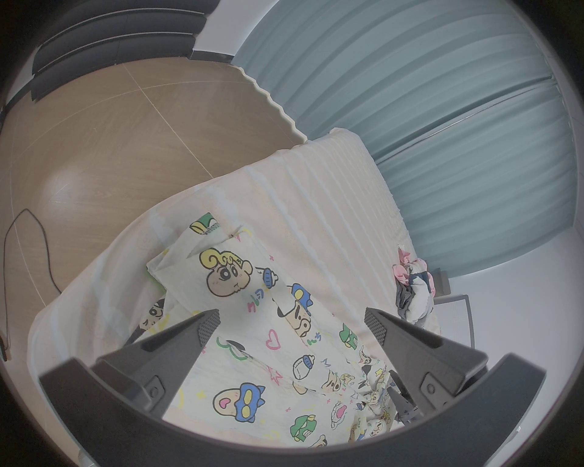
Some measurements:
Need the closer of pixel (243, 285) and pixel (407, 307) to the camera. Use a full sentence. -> Depth-wise, of pixel (243, 285) and pixel (407, 307), the nearer is pixel (243, 285).
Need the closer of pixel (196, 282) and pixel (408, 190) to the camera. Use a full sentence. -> Depth-wise, of pixel (196, 282) and pixel (408, 190), the nearer is pixel (196, 282).
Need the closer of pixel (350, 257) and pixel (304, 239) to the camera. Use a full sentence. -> Depth-wise, of pixel (350, 257) and pixel (304, 239), the nearer is pixel (304, 239).
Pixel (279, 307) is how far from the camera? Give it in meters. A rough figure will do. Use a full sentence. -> From the viewpoint of this photo, pixel (279, 307) is 0.15 meters away.
